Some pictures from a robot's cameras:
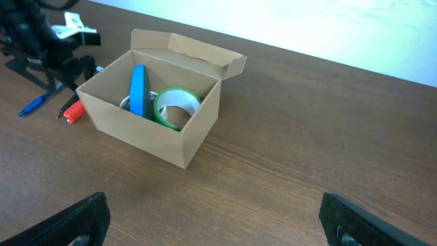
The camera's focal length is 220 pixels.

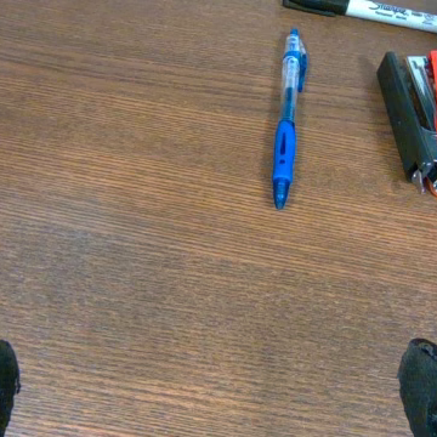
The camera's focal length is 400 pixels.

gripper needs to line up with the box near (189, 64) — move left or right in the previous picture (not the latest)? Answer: Left.
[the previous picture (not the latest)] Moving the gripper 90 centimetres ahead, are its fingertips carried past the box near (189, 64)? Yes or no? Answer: Yes.
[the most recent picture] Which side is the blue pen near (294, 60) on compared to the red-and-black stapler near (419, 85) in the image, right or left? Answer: Left.
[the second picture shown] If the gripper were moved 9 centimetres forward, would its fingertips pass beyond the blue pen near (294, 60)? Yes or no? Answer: No.
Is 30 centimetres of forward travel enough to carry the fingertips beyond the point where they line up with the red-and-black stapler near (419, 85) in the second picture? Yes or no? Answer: Yes.
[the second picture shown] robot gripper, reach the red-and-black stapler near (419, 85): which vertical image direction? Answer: Up.
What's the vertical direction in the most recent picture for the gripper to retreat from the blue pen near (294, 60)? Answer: Down.
